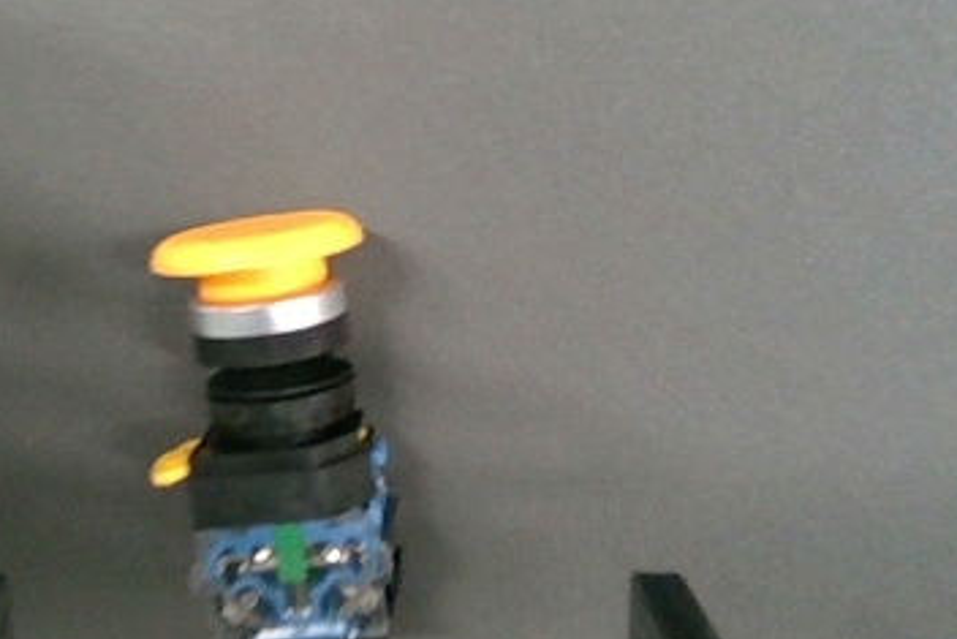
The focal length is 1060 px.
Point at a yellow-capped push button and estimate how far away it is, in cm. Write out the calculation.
Position in the image: (267, 256)
Opposite edges: (163, 275), (358, 242)
Span in the image = √((358 - 163)² + (275 - 242)²) = 198 px
Physical span ≈ 3.5 cm
Distance = focal length · physical span / span in the image = 1060 · 3.5 / 198 = 18.7 cm
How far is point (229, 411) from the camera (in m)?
0.19
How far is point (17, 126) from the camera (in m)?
0.21
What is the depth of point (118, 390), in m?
0.22
